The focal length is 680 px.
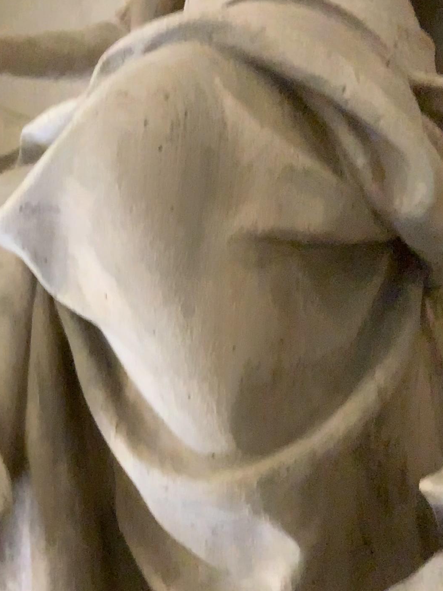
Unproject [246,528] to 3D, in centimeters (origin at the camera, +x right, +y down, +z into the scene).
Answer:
(4, 34, 100)

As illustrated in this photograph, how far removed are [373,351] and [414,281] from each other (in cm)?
19

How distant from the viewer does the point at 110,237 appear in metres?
0.90

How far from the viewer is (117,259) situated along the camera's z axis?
91 centimetres

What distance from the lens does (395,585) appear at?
985mm

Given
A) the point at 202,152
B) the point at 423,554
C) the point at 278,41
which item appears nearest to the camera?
the point at 202,152

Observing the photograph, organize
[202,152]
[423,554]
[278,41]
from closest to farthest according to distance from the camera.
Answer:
[202,152]
[278,41]
[423,554]

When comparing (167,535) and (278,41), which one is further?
(167,535)

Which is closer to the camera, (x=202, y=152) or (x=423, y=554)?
(x=202, y=152)

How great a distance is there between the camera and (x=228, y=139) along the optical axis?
93cm

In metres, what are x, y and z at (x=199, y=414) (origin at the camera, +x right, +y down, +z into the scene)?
(-0.03, 0.16, 0.94)

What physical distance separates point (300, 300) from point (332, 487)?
0.99 ft

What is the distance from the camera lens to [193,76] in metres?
0.93

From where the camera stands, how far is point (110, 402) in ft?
3.57

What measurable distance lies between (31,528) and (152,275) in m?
0.51

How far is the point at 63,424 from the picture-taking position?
3.84ft

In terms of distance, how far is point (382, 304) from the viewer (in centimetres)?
119

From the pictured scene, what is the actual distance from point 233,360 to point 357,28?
800 mm

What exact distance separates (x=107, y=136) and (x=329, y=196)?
33cm

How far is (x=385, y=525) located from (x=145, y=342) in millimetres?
574

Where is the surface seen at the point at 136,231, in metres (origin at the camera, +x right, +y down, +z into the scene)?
(-0.11, -0.08, 0.89)

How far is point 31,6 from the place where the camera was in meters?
2.90

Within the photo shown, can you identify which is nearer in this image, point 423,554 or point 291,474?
point 291,474
